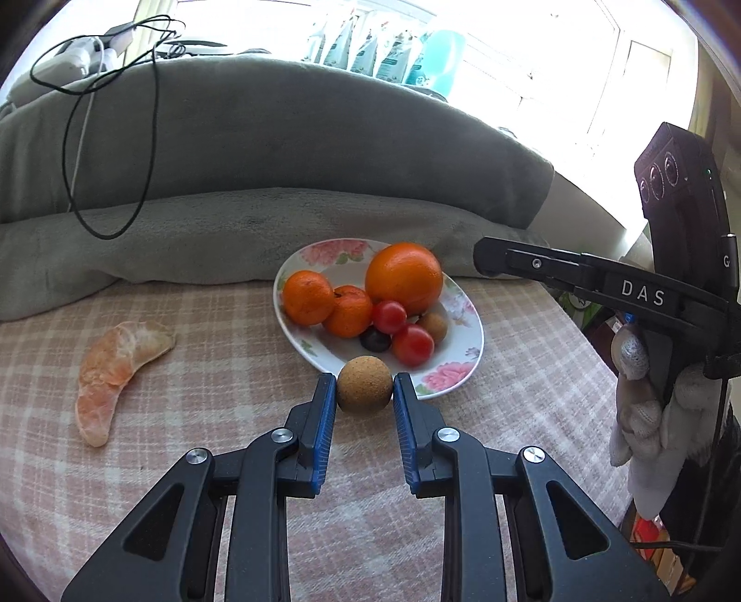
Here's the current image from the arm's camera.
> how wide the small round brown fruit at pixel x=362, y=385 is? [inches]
1 inch
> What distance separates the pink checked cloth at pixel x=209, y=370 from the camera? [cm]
18 centimetres
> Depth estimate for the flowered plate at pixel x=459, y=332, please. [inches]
9 inches
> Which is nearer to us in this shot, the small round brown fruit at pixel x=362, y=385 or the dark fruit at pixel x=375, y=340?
the small round brown fruit
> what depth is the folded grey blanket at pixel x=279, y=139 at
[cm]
21 centimetres
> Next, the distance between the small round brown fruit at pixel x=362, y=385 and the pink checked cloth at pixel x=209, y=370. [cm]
13 centimetres
